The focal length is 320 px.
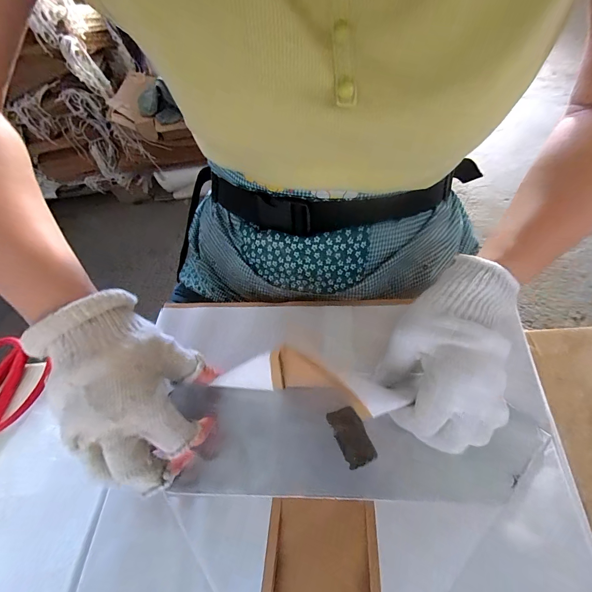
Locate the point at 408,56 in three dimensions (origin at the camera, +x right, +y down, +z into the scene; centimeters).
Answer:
(5.8, -12.2, 16.2)

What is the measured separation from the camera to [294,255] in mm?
302

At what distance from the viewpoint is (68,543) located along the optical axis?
0.814 feet

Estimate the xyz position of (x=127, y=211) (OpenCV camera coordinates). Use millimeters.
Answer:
(-722, -363, 1370)

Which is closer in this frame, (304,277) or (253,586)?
(253,586)

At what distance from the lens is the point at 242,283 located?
1.172ft

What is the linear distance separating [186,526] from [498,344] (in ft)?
0.887

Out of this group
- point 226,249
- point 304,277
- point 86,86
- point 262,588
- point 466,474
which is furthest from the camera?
point 86,86

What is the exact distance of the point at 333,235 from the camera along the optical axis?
28.9cm

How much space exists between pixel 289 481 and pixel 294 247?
19.9 centimetres

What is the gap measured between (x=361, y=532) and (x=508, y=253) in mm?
232

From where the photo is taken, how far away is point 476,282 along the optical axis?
233 mm

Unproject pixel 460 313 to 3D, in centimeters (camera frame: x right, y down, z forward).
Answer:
(12.2, 1.3, 23.1)

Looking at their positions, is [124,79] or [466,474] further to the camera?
[124,79]

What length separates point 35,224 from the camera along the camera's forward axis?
0.785ft

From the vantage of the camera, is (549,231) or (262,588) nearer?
(262,588)

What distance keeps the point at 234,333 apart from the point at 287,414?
0.324 ft

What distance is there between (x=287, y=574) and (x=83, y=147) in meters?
1.515

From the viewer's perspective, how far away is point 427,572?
0.684ft

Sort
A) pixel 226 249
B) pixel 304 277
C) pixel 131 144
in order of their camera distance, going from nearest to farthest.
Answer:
pixel 304 277, pixel 226 249, pixel 131 144

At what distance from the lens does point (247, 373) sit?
25.0 cm

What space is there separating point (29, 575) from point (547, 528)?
38.2cm

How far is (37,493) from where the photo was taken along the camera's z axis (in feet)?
0.901
